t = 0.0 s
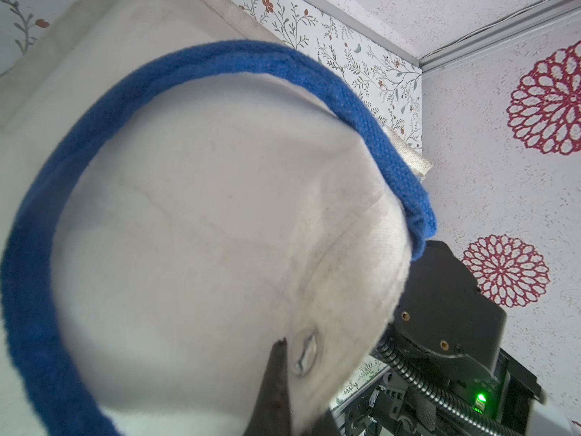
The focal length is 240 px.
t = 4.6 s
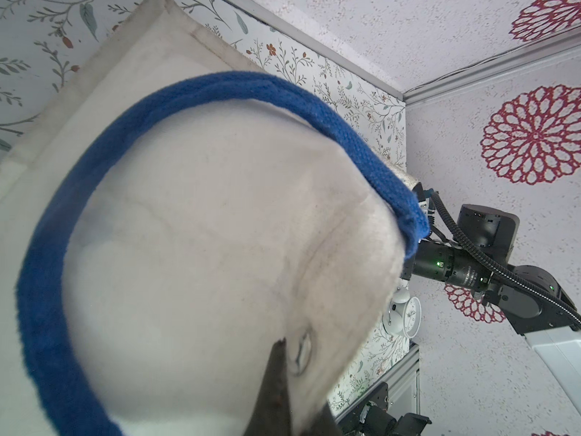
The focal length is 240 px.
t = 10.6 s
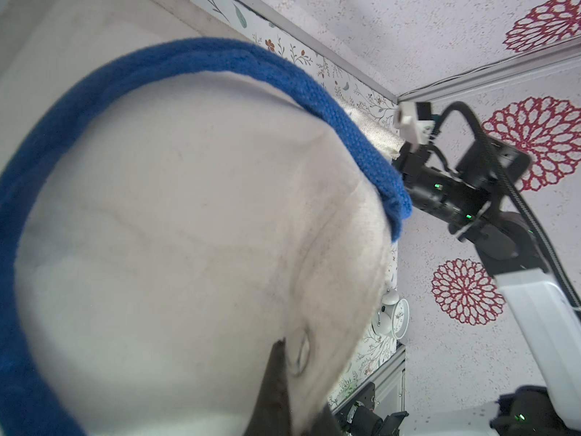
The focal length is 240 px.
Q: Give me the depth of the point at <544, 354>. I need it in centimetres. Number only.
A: 28.9
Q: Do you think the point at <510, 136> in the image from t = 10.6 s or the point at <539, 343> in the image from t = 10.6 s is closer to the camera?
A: point at <539, 343> in the image from t = 10.6 s
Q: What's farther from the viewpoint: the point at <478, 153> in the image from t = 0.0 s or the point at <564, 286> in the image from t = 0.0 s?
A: point at <478, 153> in the image from t = 0.0 s
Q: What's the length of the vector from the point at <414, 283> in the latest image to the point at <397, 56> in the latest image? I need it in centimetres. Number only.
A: 61.2
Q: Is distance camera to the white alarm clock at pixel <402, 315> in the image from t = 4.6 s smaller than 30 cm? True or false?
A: False.
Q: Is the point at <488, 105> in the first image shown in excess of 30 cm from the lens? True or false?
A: True.
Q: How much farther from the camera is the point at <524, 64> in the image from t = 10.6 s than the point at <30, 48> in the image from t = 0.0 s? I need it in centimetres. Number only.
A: 32.2
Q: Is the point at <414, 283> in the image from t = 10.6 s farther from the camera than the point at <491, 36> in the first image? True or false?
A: True.
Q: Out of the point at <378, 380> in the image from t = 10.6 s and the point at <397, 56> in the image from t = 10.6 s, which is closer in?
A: point at <397, 56> in the image from t = 10.6 s
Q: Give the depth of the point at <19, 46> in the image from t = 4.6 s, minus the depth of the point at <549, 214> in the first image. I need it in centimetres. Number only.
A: -29.6
